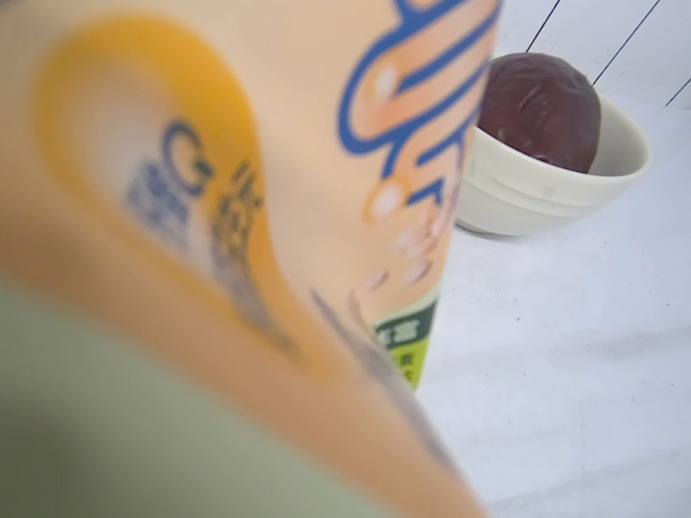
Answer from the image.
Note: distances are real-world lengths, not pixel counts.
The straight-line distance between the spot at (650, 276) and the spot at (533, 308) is 10.1 cm.
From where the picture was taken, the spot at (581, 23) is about 51.9 cm away.
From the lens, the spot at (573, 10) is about 51.2 cm away.
